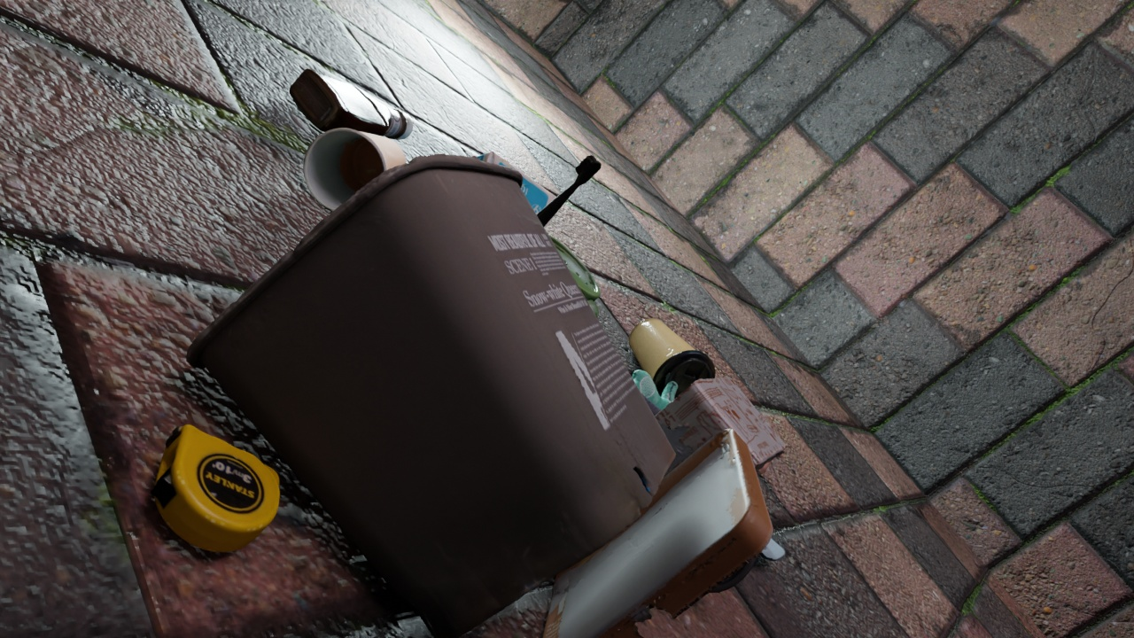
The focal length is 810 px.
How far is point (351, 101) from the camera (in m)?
0.948
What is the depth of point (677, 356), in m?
1.087
